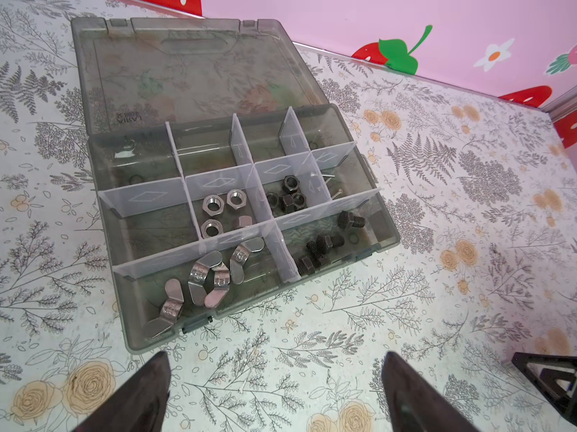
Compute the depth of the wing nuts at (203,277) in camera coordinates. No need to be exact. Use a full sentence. The camera sees the wing nuts at (203,277) at a depth of 0.24 metres.
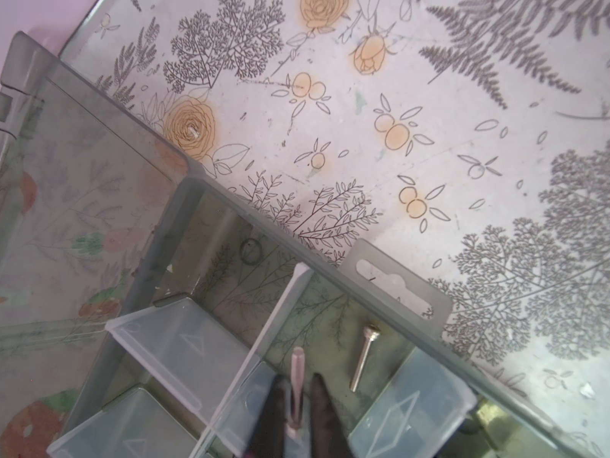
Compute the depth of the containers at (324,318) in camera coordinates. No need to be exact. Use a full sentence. The camera sees the containers at (324,318) at a depth of 0.14 metres.
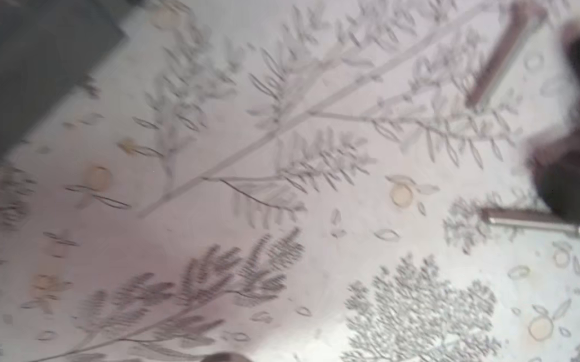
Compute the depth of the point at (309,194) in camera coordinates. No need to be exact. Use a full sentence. The camera sees the point at (309,194) at a depth of 0.13 metres.
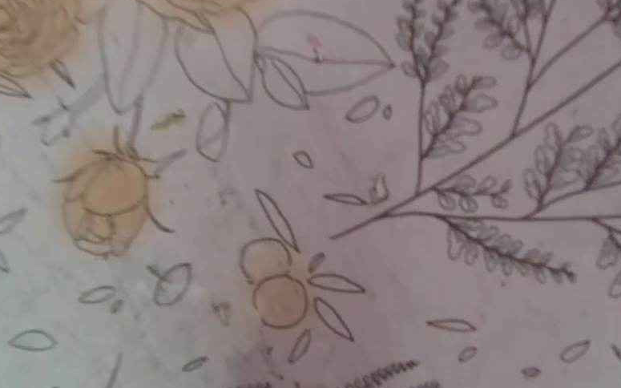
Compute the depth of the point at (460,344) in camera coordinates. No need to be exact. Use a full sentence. The camera sees the point at (460,344) at a depth of 0.11 metres.
